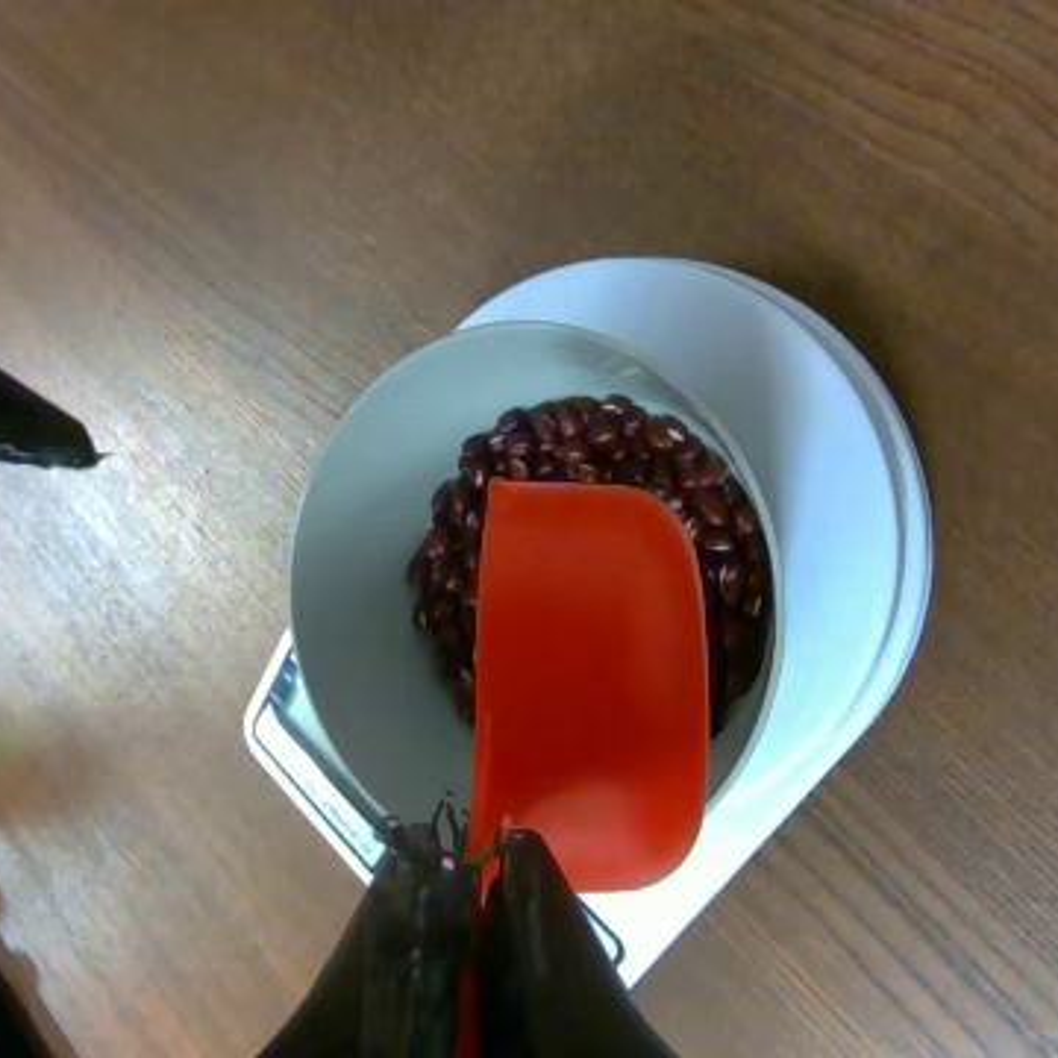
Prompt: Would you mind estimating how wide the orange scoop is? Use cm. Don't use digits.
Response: three centimetres

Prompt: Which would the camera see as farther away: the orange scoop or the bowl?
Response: the bowl

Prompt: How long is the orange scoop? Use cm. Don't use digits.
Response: five centimetres

